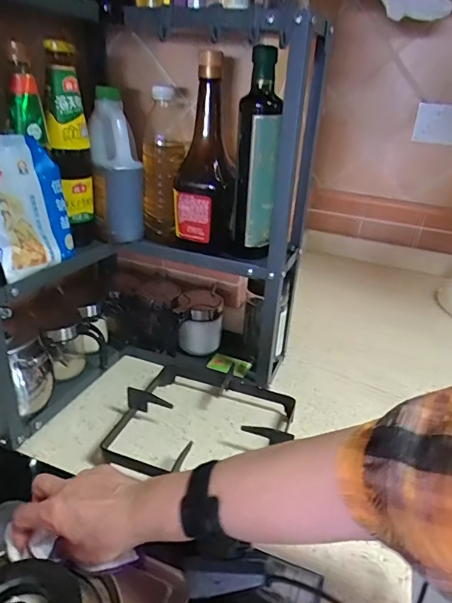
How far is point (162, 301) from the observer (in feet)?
2.568

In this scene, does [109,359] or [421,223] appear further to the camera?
[421,223]

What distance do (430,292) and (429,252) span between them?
0.117 metres

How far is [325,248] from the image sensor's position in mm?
1348

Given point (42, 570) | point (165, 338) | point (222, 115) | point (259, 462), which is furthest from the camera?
point (165, 338)

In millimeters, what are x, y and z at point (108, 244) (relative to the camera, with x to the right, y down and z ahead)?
(-189, -92, 729)

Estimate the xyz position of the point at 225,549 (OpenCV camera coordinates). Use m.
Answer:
(0.000, 0.201, 0.367)

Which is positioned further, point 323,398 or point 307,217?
point 307,217

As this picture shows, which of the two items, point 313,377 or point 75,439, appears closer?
point 75,439

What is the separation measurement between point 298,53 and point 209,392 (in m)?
0.479

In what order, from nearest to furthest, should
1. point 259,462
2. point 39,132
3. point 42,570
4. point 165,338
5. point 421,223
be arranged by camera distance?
point 259,462 → point 42,570 → point 39,132 → point 165,338 → point 421,223

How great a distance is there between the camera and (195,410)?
655mm

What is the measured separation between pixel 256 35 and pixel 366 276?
845mm

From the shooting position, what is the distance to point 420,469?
0.258 metres

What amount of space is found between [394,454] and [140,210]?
559mm

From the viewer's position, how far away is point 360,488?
0.293 metres

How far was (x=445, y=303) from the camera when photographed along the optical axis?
1.042 meters

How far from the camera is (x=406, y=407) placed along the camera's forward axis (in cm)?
28.1

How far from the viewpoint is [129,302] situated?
77.1 centimetres

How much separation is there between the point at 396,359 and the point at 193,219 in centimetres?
45.5

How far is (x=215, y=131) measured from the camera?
649 millimetres

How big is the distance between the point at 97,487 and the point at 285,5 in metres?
0.564

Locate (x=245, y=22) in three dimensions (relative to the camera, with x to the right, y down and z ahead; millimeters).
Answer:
(23, -329, 531)
